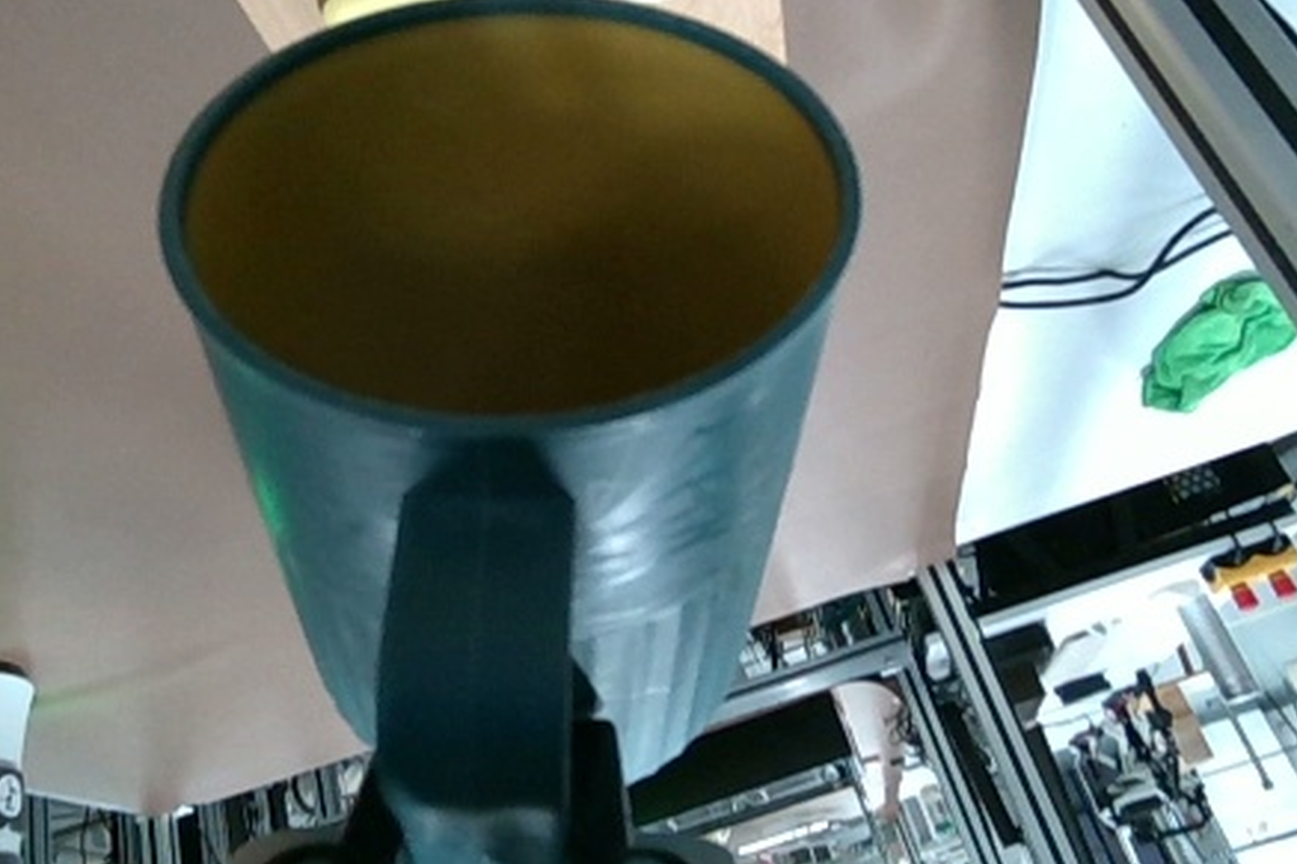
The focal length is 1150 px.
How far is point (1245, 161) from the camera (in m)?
0.415
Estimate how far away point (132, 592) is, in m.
0.996
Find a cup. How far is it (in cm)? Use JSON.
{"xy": [509, 250], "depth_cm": 18.1}
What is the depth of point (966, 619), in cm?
159.9
